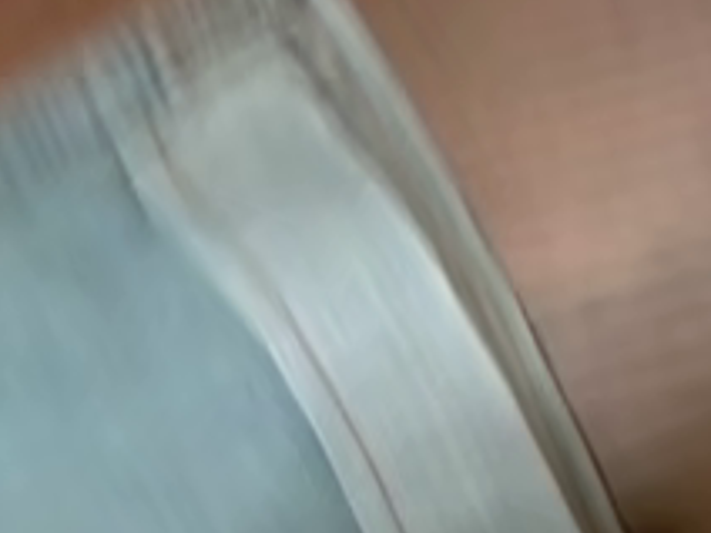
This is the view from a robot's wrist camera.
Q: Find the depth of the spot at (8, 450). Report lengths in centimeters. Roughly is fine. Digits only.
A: 23
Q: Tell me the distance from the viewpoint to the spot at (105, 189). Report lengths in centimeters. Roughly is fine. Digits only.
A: 23
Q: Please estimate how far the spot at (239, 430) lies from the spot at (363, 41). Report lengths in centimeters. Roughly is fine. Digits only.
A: 8
